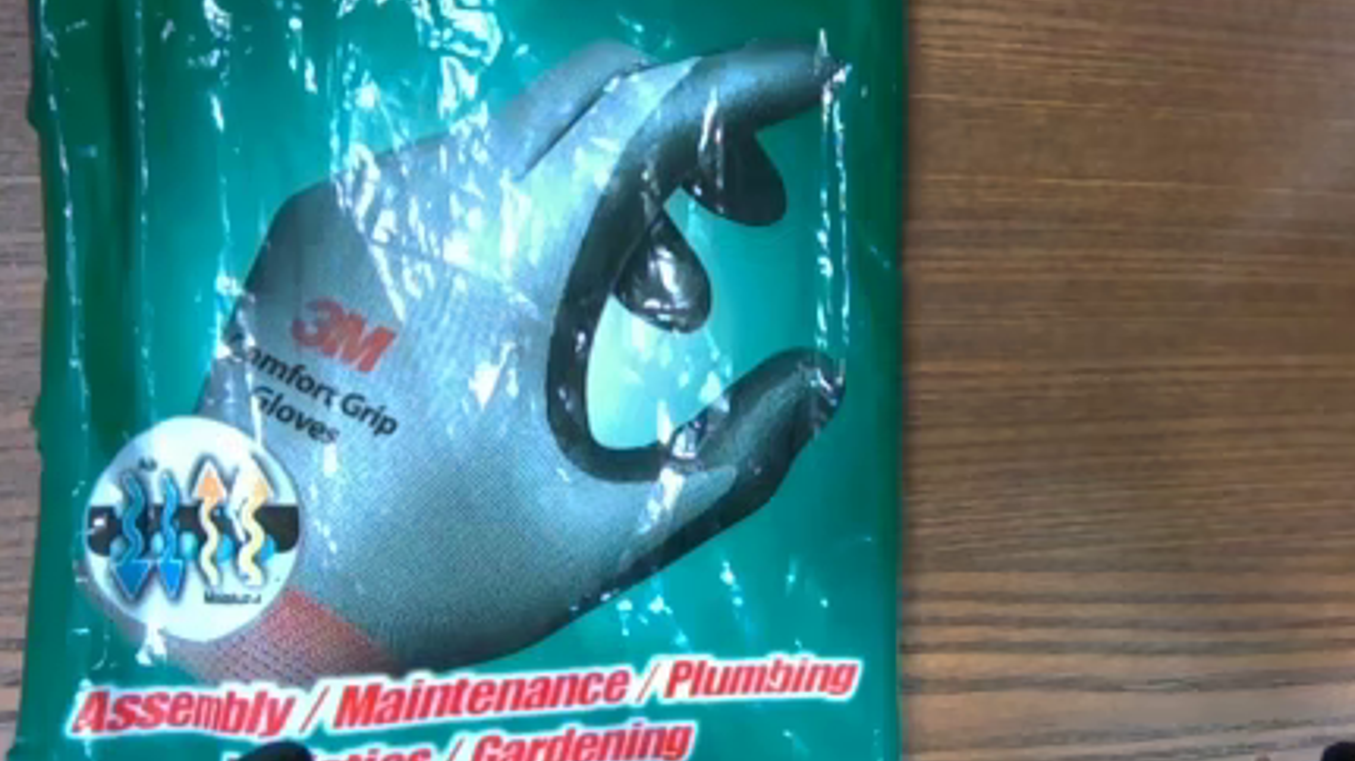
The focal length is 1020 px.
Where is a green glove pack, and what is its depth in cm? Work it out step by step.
Position in the image: (466, 114)
Edge pixels: (39, 433), (897, 433)
Apparent size = 897 - 39 = 858 px
True size ~ 12.9 cm
Depth = focal length * true size / apparent size = 1020 * 12.9 / 858 = 15.3 cm
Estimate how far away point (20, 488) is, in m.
0.154
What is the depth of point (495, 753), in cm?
15.4
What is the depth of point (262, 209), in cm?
14.7
